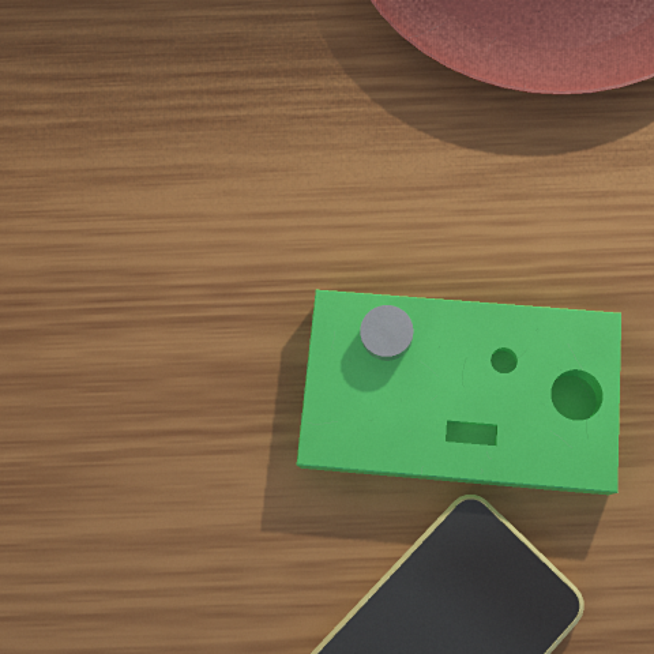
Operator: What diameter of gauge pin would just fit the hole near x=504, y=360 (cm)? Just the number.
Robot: 1.1
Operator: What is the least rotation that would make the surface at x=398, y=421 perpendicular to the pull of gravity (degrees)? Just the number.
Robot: 0
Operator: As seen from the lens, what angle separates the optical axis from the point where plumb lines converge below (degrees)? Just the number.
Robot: 15
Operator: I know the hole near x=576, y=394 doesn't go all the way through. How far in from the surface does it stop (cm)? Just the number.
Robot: 1.3
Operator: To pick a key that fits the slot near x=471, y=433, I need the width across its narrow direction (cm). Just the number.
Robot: 0.9
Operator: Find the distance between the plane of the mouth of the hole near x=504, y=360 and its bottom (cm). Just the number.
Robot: 0.7
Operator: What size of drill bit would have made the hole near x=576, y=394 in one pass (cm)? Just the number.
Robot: 2.2
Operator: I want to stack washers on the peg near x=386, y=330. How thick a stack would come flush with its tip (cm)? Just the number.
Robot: 0.8
